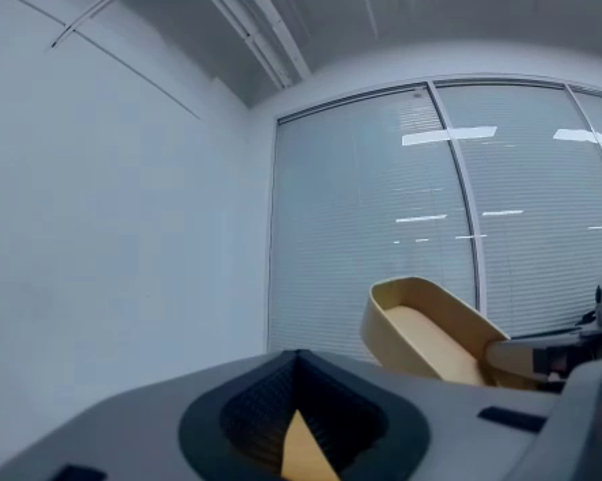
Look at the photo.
The container located at (436,328) sits 20.4 cm from the camera.
Along the camera's viewing axis, the point at (280,325) is 101.9 cm out.
Of the pair the point at (373,75) and the point at (110,292), the one farther out is the point at (373,75).
The point at (336,88) lies at a distance from the container located at (436,328) of about 148.3 cm.
Comparing how far the point at (336,88) and the point at (129,276) are from the camera, the nearer is the point at (129,276).
From the point at (110,292) to the point at (360,162) it is 125.9 cm.
The z-distance from the camera to the point at (360,162) is 105.0 cm.
Between the point at (280,325) and the point at (129,276), the distance is 73.9 cm.
